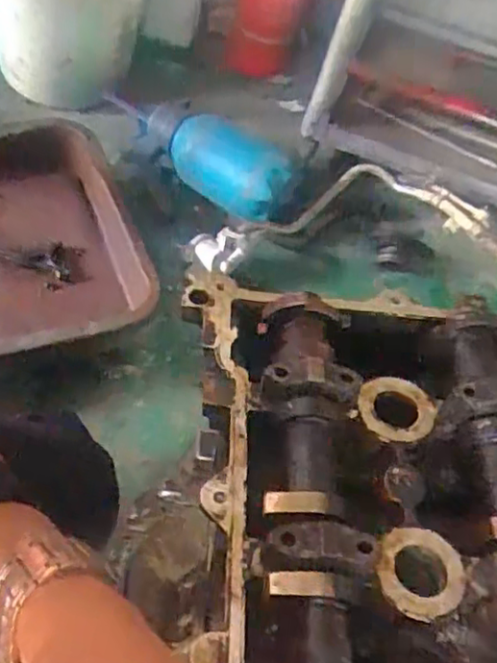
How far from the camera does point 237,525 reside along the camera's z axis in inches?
11.61

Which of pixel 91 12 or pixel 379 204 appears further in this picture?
pixel 379 204

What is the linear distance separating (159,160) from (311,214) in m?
0.29

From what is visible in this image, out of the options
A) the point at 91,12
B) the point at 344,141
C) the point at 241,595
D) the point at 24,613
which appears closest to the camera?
the point at 24,613

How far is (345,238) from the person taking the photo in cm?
121.6

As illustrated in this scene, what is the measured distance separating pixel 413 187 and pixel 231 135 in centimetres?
32.7

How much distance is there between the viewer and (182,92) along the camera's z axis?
1114mm

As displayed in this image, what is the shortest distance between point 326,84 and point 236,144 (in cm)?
20.0

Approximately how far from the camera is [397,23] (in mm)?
1274

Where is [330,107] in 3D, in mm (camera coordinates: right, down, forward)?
(137, -383, 1155)

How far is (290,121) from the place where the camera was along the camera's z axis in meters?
1.24

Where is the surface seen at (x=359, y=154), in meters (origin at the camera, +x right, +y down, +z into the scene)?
(0.191, -0.309, 1.180)

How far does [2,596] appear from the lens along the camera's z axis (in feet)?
0.70

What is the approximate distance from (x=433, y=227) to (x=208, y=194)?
0.39 metres

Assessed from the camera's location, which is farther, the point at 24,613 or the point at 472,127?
the point at 472,127

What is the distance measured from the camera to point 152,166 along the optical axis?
1.17 metres

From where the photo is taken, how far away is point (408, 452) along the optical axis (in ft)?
1.10

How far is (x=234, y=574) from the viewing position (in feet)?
0.92

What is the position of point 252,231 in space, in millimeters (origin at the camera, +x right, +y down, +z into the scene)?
(4, -168, 1107)

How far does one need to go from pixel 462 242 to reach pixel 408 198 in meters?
0.12

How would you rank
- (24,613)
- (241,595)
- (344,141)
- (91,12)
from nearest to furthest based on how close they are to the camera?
(24,613)
(241,595)
(91,12)
(344,141)

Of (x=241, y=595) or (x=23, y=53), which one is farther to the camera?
(x=23, y=53)

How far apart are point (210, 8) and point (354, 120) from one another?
2.390ft
